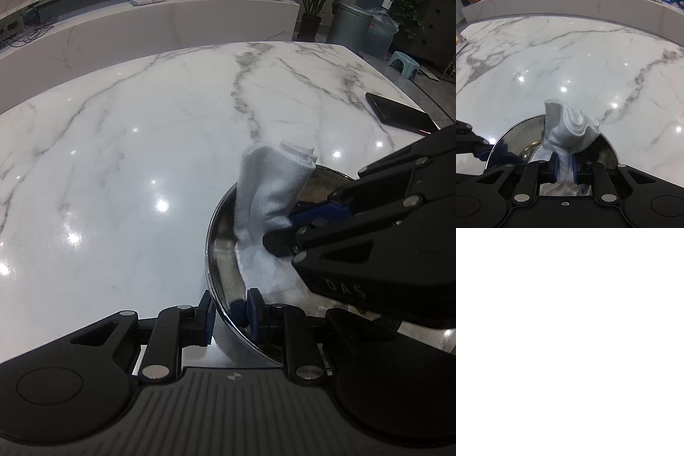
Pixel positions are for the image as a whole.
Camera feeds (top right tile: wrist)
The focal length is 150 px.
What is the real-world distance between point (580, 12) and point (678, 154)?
1426 mm

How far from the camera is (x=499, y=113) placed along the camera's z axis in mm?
239

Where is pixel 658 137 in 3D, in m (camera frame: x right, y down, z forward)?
(0.138, 0.035, 0.199)

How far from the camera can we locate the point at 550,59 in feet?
0.97

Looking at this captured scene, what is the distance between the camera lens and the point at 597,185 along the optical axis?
0.216 ft

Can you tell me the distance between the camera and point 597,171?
0.267 feet

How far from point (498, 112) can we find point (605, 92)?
188mm

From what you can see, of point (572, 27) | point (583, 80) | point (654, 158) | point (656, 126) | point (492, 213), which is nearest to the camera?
point (492, 213)

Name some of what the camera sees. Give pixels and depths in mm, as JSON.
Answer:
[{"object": "white cloth", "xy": [571, 129], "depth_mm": 104}]

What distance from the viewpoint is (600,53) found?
0.971ft

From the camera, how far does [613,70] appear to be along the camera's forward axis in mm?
269

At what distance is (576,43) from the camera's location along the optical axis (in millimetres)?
320

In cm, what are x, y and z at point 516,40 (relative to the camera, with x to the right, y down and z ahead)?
(-14.2, -20.2, 35.2)

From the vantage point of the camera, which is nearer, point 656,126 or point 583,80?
point 656,126

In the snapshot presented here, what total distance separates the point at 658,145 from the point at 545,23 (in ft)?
1.43

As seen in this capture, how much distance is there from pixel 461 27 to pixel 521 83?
257.8 cm

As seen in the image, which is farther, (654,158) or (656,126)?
(656,126)

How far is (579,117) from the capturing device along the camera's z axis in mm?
109
